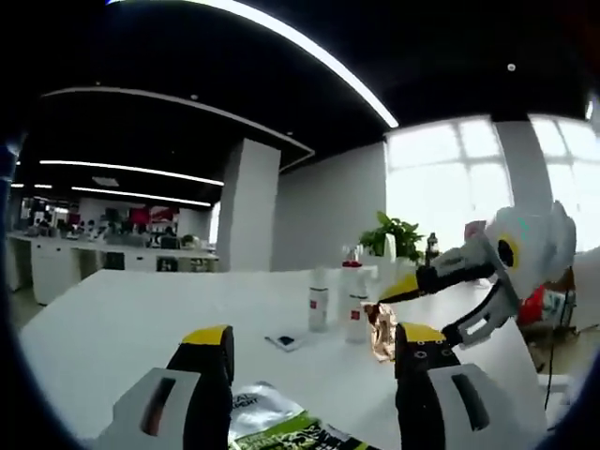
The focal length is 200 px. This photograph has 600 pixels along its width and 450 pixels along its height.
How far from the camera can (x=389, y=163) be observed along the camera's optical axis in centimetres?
243.9

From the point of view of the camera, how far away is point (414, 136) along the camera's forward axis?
2.168 m

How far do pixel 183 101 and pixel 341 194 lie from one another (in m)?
2.642

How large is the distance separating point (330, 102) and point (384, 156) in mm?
1046

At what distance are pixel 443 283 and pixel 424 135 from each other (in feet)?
9.023

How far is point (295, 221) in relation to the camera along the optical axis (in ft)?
11.907

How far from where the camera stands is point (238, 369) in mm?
195

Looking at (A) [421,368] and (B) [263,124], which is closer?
(A) [421,368]

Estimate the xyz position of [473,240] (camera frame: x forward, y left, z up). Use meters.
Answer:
(0.153, -0.170, -0.004)

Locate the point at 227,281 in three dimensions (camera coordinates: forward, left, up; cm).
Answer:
(79.2, 35.1, -19.5)

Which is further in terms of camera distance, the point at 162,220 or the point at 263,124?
the point at 162,220

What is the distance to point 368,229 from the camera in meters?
2.593

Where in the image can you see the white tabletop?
[122,319]

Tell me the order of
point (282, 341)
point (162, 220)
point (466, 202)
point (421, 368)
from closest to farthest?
point (421, 368)
point (282, 341)
point (466, 202)
point (162, 220)

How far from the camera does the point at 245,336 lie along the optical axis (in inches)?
11.83

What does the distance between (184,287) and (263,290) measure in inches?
11.57

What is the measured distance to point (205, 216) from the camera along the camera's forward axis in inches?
177.50

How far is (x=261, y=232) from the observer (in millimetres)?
2919
